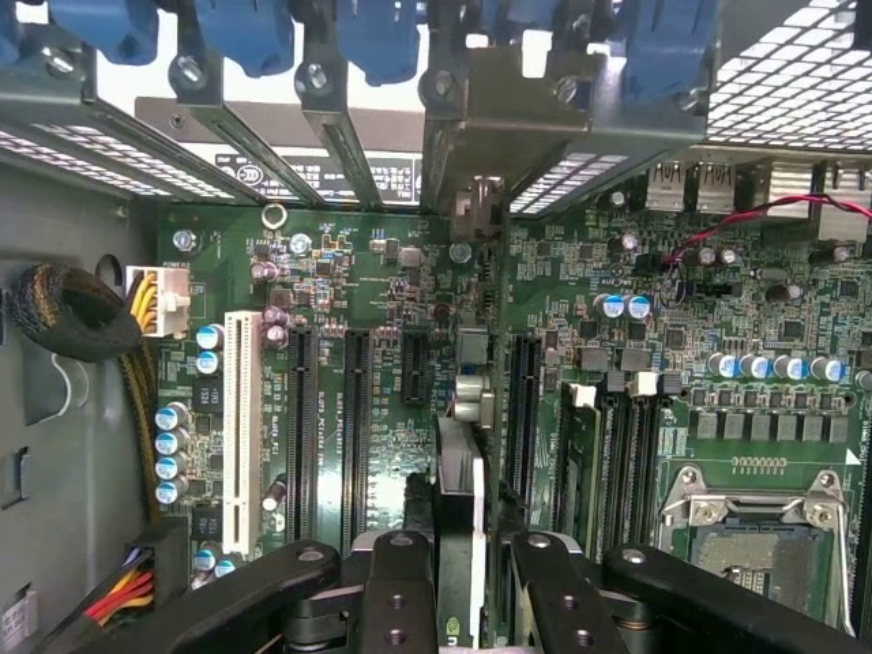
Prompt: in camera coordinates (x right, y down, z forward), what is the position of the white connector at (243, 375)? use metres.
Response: (-0.067, 0.015, 0.187)

